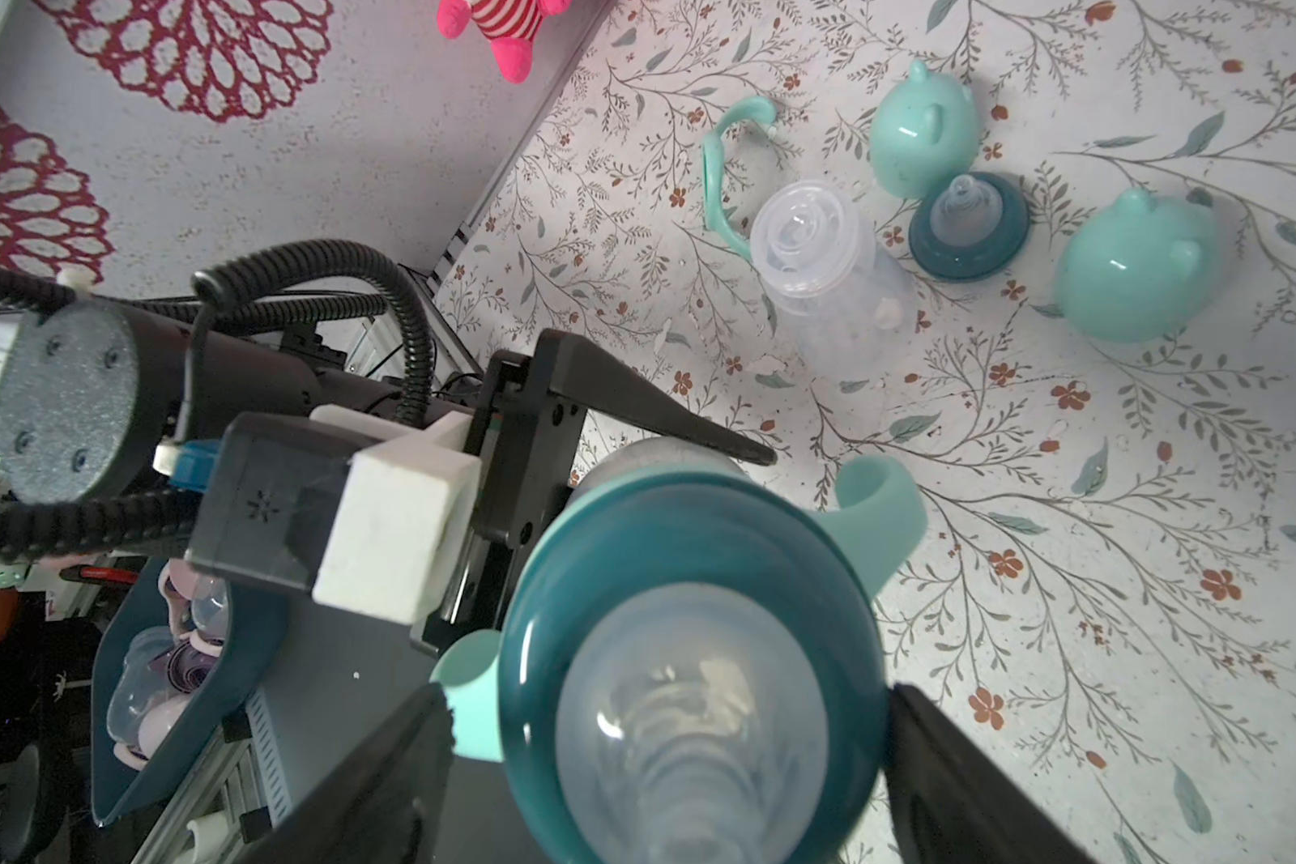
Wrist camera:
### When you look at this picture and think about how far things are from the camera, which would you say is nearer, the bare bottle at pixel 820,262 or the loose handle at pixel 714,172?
bare bottle

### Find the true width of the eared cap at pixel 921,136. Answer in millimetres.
69

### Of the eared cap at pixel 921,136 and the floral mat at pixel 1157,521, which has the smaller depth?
floral mat

